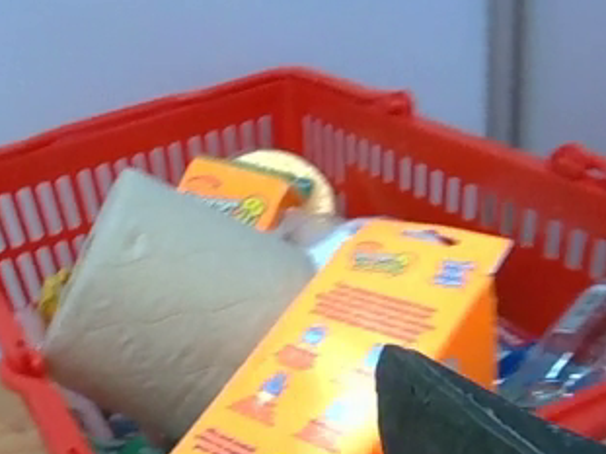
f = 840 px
pixel (147, 365) depth from viewpoint (millimetres): 370
pixel (182, 80) depth from viewpoint (millimetres): 709
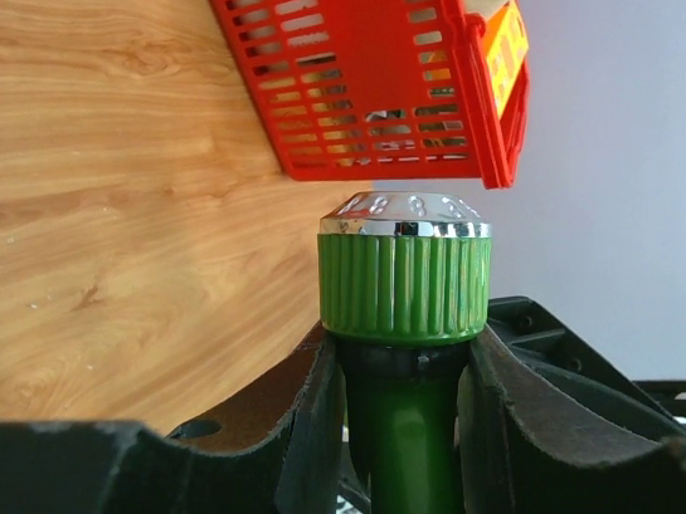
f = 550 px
the red basket @ (369, 63) depth from viewpoint (millimetres): 476
pixel (641, 509) depth from viewpoint (millimetres): 36
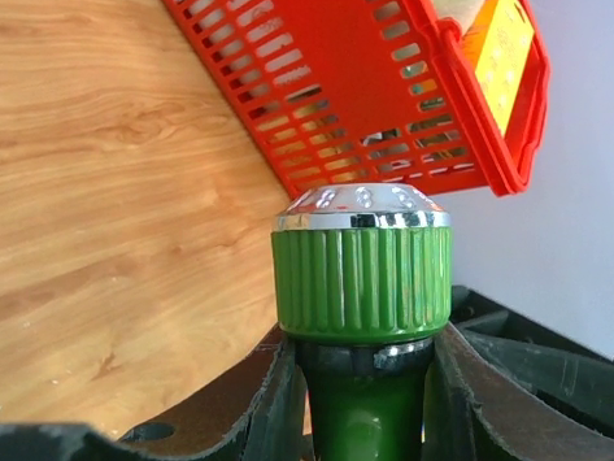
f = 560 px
pixel (213, 342) depth from viewpoint (millimetres): 478
pixel (244, 122) depth from viewpoint (millimetres): 569
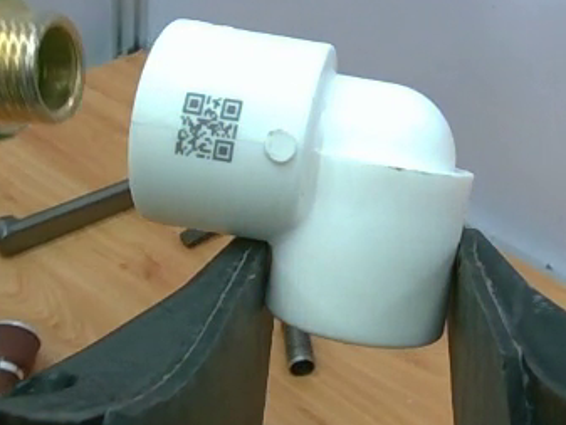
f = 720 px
pixel (390, 177) depth from viewpoint (millimetres): 115
the elbow @ (299, 182) depth from viewpoint (millimetres): 115
